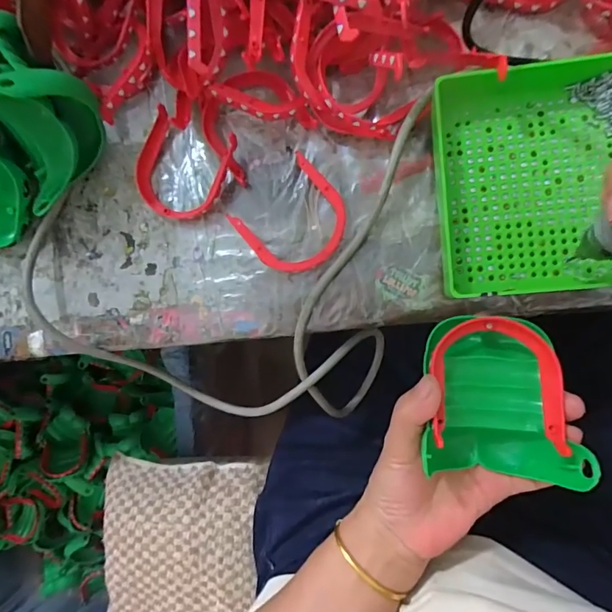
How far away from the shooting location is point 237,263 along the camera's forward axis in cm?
33.5

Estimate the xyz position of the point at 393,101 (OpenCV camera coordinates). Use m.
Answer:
(0.067, -0.157, 0.330)

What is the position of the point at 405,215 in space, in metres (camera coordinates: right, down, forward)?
(0.074, -0.067, 0.318)

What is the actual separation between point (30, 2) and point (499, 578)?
50.7 centimetres

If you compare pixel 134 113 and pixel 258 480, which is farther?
pixel 258 480

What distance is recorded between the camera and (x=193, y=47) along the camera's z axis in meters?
0.27

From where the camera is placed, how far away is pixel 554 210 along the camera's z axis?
29.3 cm

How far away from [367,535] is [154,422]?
568mm

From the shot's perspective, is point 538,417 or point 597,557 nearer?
point 538,417

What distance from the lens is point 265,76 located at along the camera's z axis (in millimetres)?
331

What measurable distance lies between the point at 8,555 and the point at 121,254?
0.92 m

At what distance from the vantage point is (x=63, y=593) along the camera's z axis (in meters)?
0.90

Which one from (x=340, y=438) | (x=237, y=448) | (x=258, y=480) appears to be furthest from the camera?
(x=237, y=448)

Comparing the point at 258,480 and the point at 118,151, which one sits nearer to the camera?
the point at 118,151

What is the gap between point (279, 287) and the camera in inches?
12.92

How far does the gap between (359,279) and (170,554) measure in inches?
15.00

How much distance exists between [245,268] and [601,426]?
327mm

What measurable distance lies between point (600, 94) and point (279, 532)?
1.468 ft

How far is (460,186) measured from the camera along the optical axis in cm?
30.5

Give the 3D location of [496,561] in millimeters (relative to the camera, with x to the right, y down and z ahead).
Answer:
(130, 175, 294)

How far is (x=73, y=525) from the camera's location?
0.80 metres

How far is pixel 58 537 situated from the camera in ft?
2.75

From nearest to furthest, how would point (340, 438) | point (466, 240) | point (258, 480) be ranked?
point (466, 240) < point (340, 438) < point (258, 480)
